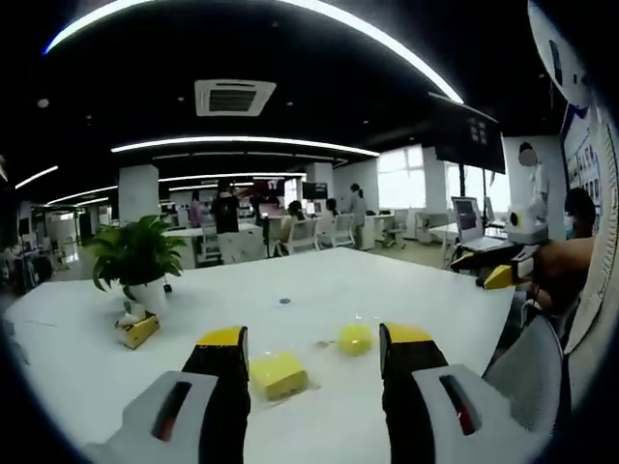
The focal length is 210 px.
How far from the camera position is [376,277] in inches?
32.53

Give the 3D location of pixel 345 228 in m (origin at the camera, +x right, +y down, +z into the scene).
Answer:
(0.558, -0.061, 3.511)

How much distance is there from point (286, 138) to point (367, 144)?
2.191 m

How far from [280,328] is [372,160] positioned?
20.762ft

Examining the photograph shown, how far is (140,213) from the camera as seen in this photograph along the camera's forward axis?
12.749 feet

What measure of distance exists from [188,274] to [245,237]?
7.302ft

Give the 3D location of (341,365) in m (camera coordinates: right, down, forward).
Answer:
(0.057, 0.268, 0.346)

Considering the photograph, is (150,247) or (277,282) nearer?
(150,247)

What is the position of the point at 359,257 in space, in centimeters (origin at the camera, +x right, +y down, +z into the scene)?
(27.0, 15.0, 118.0)

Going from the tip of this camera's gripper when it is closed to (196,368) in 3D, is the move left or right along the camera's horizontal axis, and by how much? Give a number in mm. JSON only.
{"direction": "left", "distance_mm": 41}

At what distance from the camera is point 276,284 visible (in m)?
0.810

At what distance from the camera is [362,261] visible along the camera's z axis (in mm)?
1091

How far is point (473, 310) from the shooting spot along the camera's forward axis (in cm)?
44.2

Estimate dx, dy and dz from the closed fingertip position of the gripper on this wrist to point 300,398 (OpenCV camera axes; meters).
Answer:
(-0.020, 0.232, 0.138)

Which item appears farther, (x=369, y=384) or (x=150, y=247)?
(x=150, y=247)

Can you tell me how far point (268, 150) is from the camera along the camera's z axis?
531.6cm

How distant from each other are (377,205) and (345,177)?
1638mm

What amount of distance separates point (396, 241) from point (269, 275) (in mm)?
4609

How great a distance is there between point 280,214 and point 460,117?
3369 millimetres

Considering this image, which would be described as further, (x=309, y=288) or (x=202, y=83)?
(x=202, y=83)

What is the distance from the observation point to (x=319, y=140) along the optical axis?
14.982ft

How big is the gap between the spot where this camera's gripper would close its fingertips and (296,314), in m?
0.486

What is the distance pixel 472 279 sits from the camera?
0.648 meters

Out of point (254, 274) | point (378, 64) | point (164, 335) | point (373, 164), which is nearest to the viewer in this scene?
point (164, 335)

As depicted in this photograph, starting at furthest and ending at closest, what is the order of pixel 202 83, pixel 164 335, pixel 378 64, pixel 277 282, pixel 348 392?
pixel 378 64 → pixel 202 83 → pixel 277 282 → pixel 164 335 → pixel 348 392

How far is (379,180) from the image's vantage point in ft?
19.560

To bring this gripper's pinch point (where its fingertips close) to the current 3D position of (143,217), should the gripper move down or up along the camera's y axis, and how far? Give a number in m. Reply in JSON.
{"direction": "up", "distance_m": 0.091}
